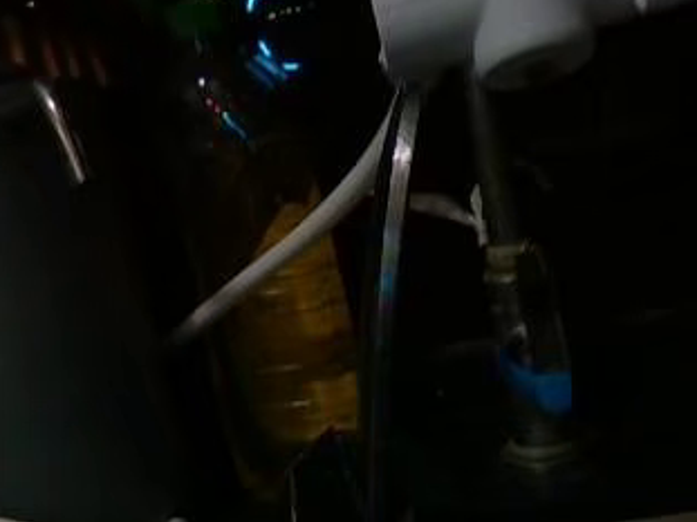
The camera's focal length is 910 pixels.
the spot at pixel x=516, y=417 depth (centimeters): 43.5
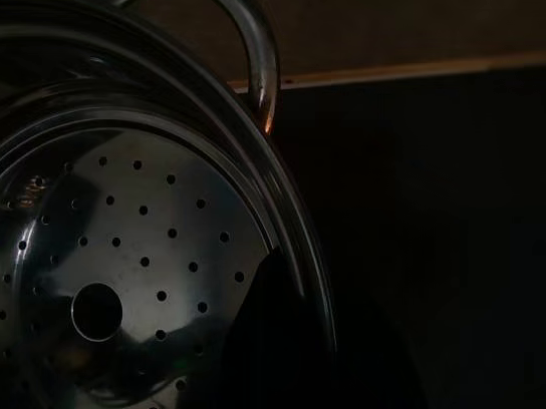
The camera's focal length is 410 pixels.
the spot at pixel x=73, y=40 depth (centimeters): 11.0
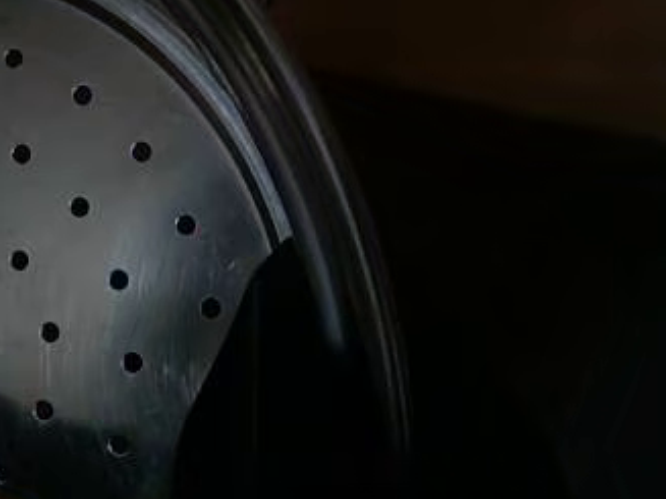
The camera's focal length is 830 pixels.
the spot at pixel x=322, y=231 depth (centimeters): 7.8
